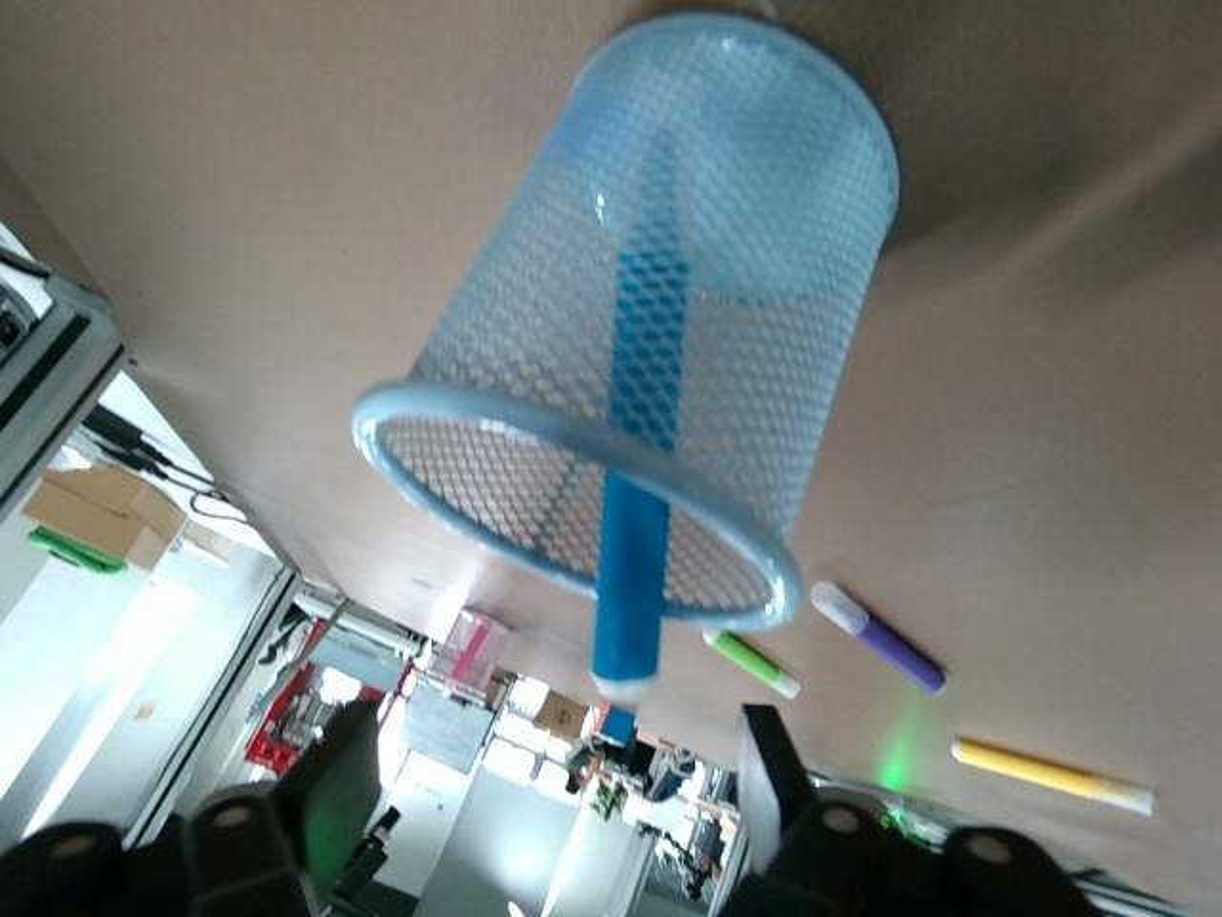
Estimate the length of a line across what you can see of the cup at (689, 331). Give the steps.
True span: about 12.4 cm
Edge pixels: (536, 570), (851, 80)
Span in pixels = sqrt((851 - 536)^2 + (570 - 80)^2) = 583 px
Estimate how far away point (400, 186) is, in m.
0.231
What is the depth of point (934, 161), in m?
0.152
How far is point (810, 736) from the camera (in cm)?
88.2
